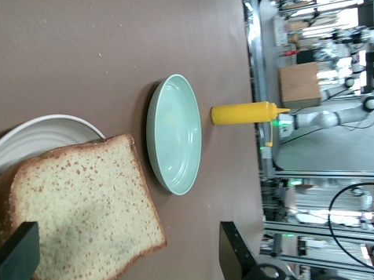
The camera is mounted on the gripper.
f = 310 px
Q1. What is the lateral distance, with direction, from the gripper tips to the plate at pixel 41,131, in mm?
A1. 85 mm to the left.

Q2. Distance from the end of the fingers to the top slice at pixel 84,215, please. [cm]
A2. 7.9 cm, roughly.

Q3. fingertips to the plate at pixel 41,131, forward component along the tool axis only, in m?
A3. 0.106 m along the approach axis.

